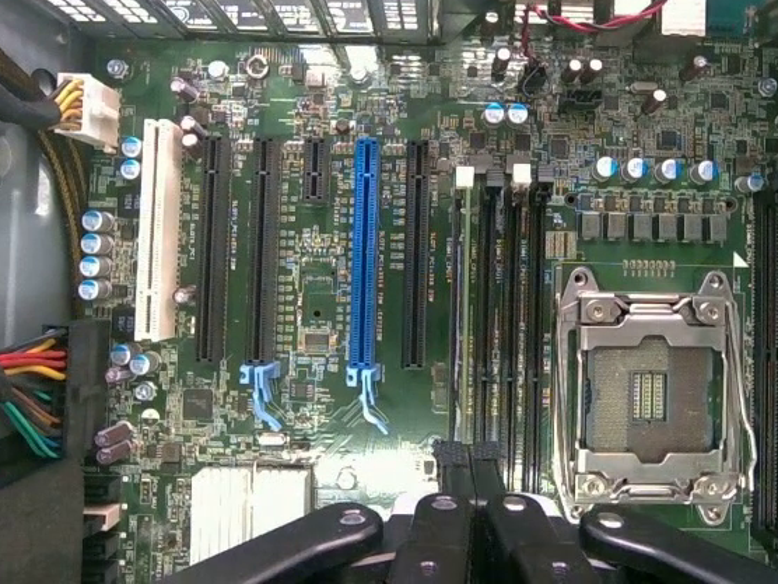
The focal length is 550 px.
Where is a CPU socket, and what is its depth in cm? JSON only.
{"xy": [651, 412], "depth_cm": 22.3}
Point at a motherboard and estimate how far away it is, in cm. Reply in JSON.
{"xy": [405, 251], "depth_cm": 22.4}
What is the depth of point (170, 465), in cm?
22.1
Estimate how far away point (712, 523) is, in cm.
22.2
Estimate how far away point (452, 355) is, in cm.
22.3
